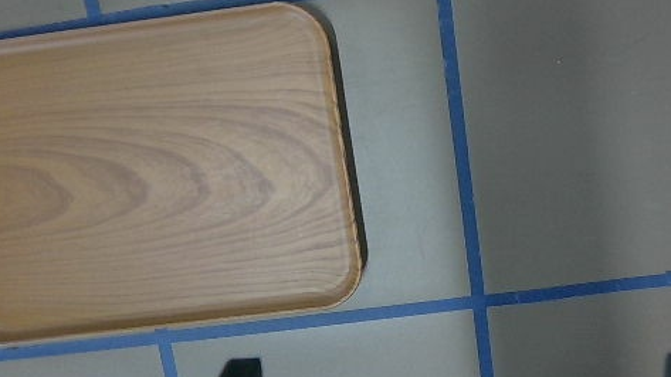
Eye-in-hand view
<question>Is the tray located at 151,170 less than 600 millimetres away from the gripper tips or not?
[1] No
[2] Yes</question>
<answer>[2] Yes</answer>
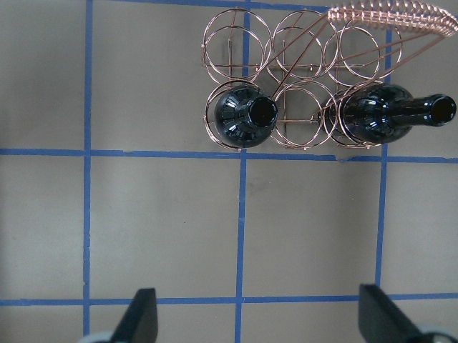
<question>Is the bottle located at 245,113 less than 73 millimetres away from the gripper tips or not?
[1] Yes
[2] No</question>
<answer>[2] No</answer>
